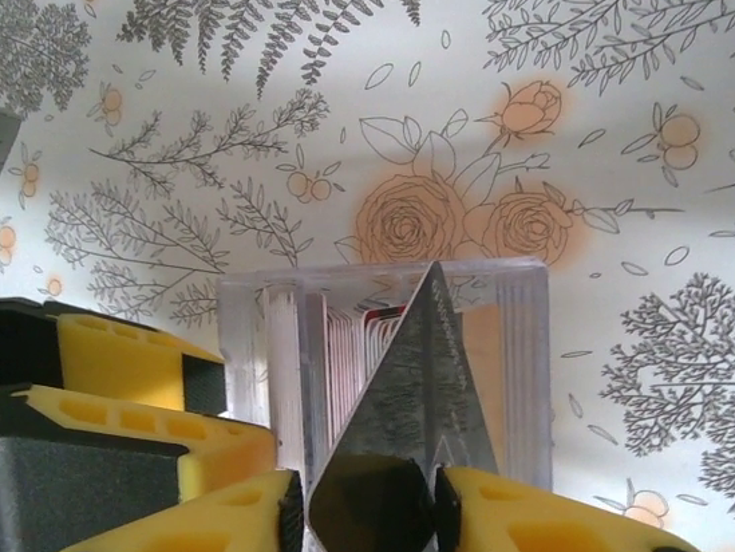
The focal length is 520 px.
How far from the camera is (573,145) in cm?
17.0

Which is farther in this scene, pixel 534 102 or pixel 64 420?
pixel 534 102

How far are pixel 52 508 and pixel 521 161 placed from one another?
0.16 m

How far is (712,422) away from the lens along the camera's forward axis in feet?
0.51

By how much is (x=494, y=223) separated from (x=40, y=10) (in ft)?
0.80

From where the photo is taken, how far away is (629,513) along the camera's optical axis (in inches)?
6.44

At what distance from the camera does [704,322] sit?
0.513 feet

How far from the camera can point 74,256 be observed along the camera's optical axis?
0.815 ft

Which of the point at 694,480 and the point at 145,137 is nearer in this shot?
the point at 694,480

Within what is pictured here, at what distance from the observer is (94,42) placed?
24.2cm

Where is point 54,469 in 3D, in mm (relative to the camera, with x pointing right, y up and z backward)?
(-60, -37, -98)

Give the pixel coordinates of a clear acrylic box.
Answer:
(522, 361)

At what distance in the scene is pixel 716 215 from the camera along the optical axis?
0.510 feet

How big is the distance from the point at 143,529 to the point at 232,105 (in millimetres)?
183

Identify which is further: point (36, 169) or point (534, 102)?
point (36, 169)

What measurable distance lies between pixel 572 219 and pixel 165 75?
178 millimetres

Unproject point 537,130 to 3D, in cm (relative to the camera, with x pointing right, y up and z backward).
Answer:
(5.6, 4.8, -17.4)

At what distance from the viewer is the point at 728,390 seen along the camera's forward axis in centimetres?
15.4
